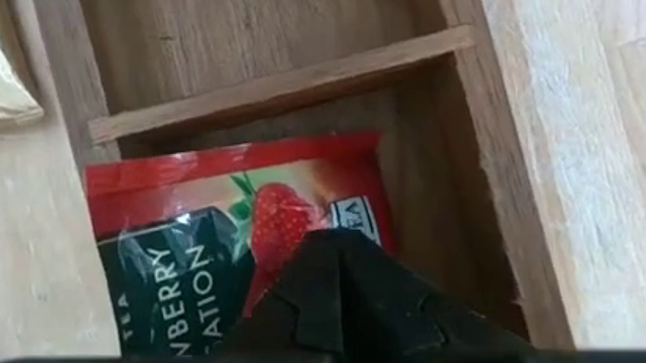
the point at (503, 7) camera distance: 14.6 centimetres
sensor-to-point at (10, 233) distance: 12.9 centimetres
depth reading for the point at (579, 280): 15.3 centimetres
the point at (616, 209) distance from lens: 15.4 centimetres
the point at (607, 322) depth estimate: 15.4 centimetres
